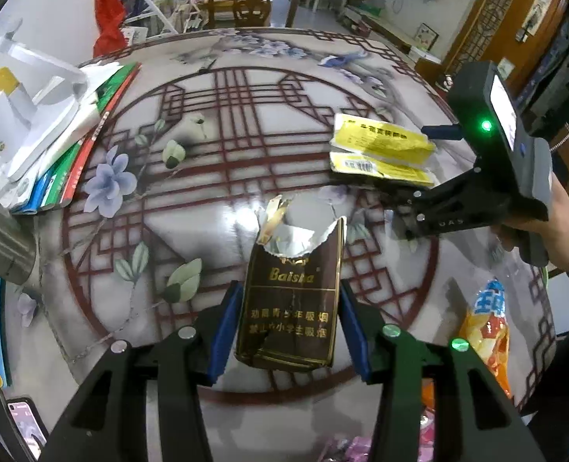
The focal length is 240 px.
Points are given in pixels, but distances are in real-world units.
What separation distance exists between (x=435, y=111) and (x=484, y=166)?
324 mm

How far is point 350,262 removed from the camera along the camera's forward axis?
20.2cm

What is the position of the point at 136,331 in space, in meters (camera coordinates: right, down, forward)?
(-0.117, 0.080, 0.152)

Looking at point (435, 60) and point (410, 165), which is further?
point (435, 60)

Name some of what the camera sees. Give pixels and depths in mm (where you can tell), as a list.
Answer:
- patterned round table (213, 144): 238 mm
- orange snack bag (487, 324)
- box (382, 152): 240 mm
- phone (22, 421)
- torn brown Baisha cigarette pack (292, 304): 106 mm

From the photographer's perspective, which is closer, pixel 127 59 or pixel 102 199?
pixel 102 199

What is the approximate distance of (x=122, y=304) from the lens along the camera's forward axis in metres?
0.16

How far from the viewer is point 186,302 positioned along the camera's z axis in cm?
17.0

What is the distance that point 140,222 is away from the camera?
191 mm

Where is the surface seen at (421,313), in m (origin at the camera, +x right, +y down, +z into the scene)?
(0.127, 0.078, 0.189)

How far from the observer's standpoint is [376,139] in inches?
9.17

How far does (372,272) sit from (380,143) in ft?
0.45

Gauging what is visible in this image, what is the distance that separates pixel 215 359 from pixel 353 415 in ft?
0.50

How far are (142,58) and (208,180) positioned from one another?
37.1 centimetres

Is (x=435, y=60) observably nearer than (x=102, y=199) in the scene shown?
No

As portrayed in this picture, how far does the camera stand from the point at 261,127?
257 mm

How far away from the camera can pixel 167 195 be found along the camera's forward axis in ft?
0.68

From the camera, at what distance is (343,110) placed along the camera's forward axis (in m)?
0.29
